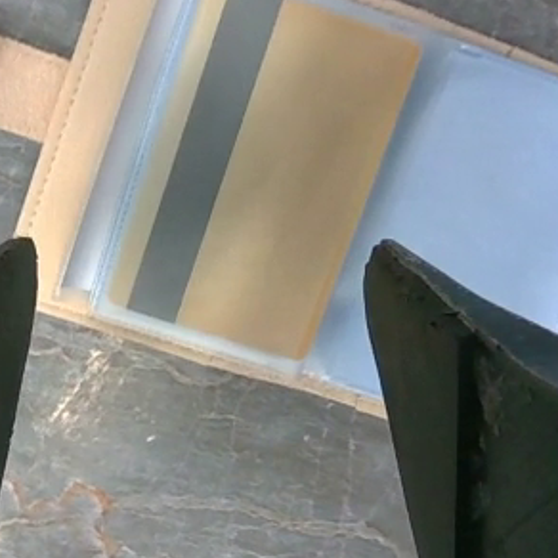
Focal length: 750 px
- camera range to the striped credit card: 183 mm
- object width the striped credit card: 57 mm
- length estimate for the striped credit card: 88 mm
